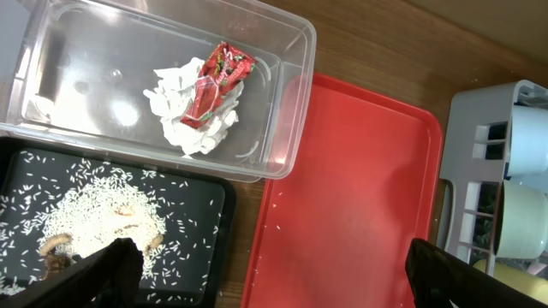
Which way should I jog the tool to line it up with the red wrapper, left or right?
[A] left [B] right
Answer: A
Tell me the distance between the camera and the red wrapper.
[A] 1730 millimetres [B] 168 millimetres [C] 366 millimetres [D] 796 millimetres
Answer: C
To point my fingers straight at the red wrapper, up or down in my image?
[A] up [B] down
Answer: A
